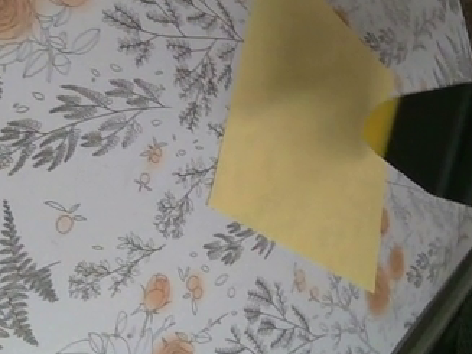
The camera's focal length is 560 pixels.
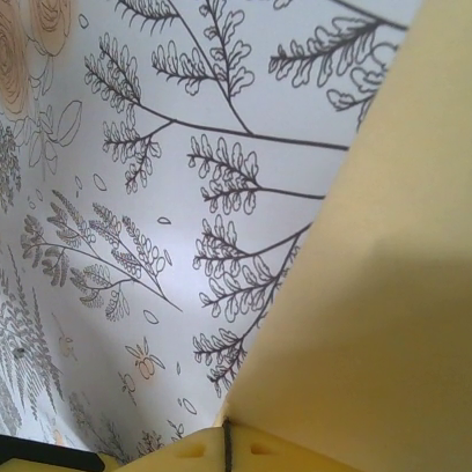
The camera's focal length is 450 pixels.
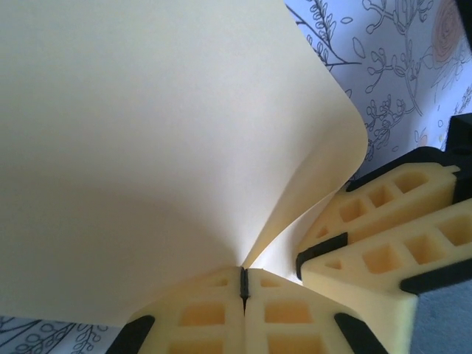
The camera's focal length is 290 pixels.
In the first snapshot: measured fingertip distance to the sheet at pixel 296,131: 30.8 cm.
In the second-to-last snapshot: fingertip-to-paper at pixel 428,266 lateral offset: Right: 2.3 cm.
